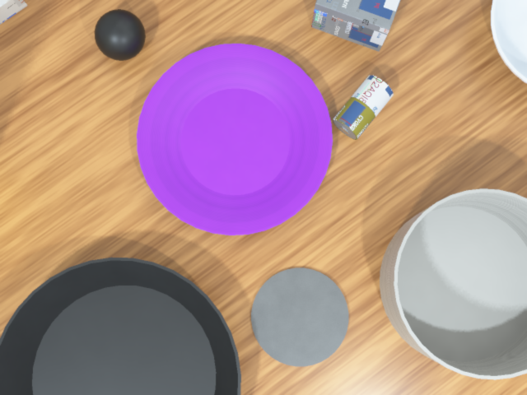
1. The battery at (363, 107) is how far from the camera? (in meters) Reply in plain English.
The estimated depth of the battery at (363, 107) from the camera is 0.704 m.
2. Tell me how far into the scene the ball at (119, 34) sits, measured from the camera. (in meters) Reply in plain English.
From the viewpoint of this photo, the ball at (119, 34) is 0.696 m away.
3. Give me the depth of the coaster at (300, 317). (in meters) Reply in plain English.
The z-distance from the camera to the coaster at (300, 317) is 0.705 m.
4. Is the separation between pixel (38, 367) and the camera under 2 m?
yes
5. Can you tell how far the plate at (234, 139) is from the camera? (in meters) Reply in plain English.
The z-distance from the camera to the plate at (234, 139) is 0.729 m.
6. Find the distance between the battery at (363, 107) and the coaster at (300, 317). (in meters) Reply in plain English.
The estimated distance from the coaster at (300, 317) to the battery at (363, 107) is 0.224 m.
7. I want to know how far pixel (138, 267) is from the camera. (in meters) Reply in plain English.
From the viewpoint of this photo, pixel (138, 267) is 0.680 m away.
8. Estimate the distance between the camera and pixel (440, 252). (in meters) Reply in plain English.
From the lens, pixel (440, 252) is about 0.713 m away.
